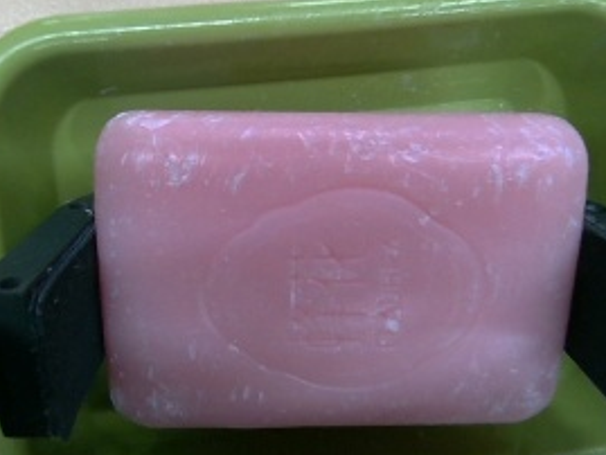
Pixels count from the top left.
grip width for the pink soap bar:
5 centimetres
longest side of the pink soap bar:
7 centimetres
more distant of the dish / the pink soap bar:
the dish
